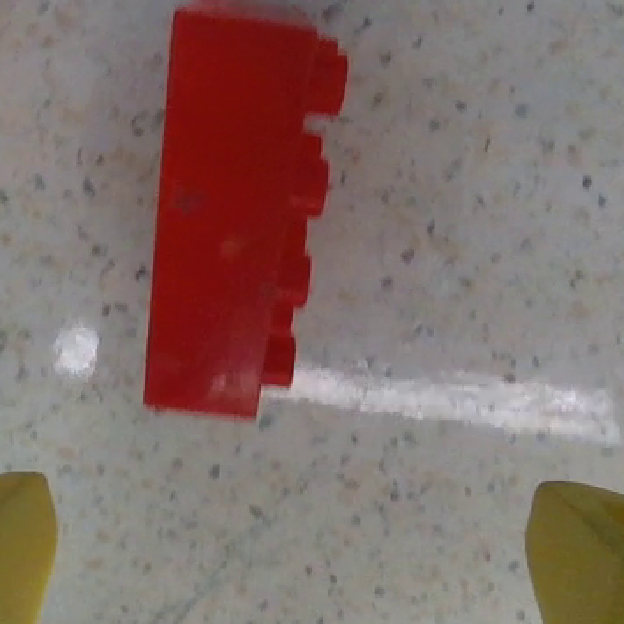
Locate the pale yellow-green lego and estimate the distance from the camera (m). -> I can't find the pale yellow-green lego in this picture.
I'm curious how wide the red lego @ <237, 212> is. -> 0.024 metres
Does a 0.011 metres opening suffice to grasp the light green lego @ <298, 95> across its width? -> I don't see any light green lego in this image.
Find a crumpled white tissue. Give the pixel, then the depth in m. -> There isn't a crumpled white tissue in this view.
